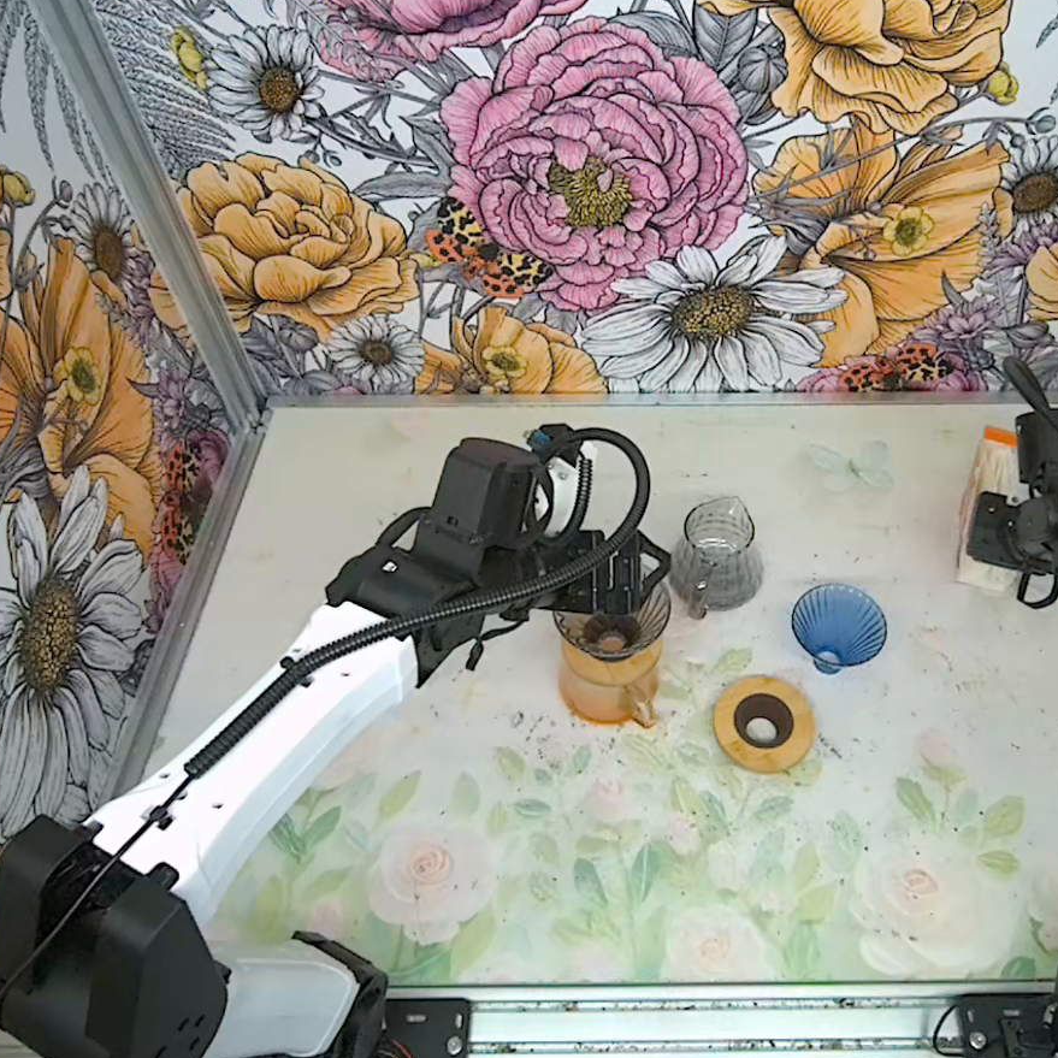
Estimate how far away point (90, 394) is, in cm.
93.0
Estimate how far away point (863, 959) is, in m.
0.799
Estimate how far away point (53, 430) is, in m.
0.871
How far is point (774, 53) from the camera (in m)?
0.929
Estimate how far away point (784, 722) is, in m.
0.921
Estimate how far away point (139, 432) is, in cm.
102.5
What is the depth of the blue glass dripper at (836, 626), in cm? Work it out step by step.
Actual span ≈ 10.6 cm
Endpoints: (800, 590), (871, 661)
Apparent span = √((871 - 800)² + (661 - 590)²) = 100 px
Focal length ≈ 910 px
Depth = focal length · actual span / apparent span = 910 · 10.6 / 100 = 96.5 cm
